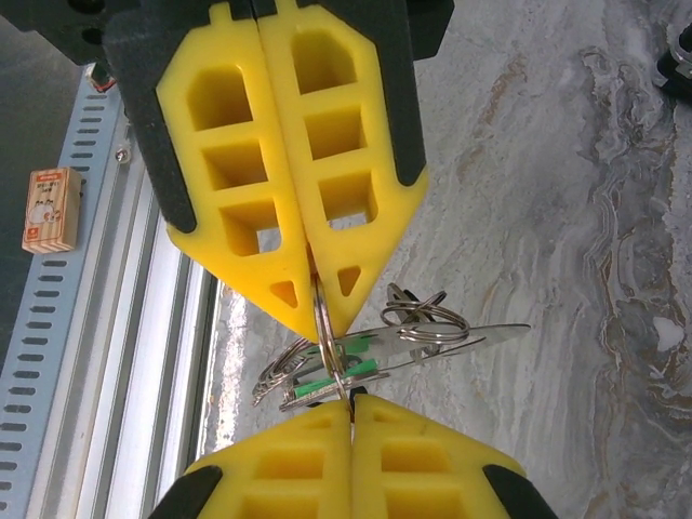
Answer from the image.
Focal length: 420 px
distance from camera to the tabletop @ [562, 216]:
0.290m
distance from camera to point [105, 380]:
0.273m
distance from camera to point [435, 265]:
0.285m
